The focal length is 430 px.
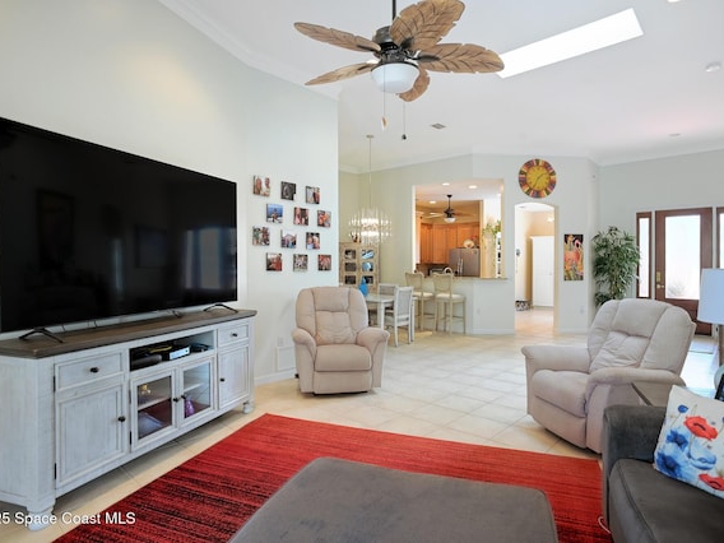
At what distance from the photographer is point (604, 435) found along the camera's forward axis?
6.35 ft

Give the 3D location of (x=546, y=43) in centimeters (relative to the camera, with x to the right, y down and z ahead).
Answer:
(182, -225, 417)

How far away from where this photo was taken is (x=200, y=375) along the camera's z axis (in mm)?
3157

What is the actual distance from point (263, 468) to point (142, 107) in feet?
8.79

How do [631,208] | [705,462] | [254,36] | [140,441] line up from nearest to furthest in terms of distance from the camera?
[705,462] → [140,441] → [254,36] → [631,208]

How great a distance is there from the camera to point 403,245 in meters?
8.26

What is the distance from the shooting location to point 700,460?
62.0 inches

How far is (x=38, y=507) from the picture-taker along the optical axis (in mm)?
2071

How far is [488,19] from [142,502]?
4.19 meters

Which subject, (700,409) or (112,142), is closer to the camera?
(700,409)

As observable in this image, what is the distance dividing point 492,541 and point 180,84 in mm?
3750

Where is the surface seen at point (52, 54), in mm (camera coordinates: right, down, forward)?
(-1841, -1295, 2575)

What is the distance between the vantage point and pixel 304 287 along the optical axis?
15.9 ft

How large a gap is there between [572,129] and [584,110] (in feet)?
2.75

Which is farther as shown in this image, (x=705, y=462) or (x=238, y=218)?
(x=238, y=218)

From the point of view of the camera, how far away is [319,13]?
11.5 ft

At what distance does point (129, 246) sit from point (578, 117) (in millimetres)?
5830

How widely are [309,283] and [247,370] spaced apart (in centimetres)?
152

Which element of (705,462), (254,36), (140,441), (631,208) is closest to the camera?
(705,462)

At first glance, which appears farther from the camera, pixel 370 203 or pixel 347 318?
pixel 370 203

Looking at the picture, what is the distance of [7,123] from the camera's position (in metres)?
2.08

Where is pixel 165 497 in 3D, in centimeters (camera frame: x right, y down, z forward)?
(-107, 123, 234)

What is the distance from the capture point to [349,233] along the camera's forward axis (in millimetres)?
8460
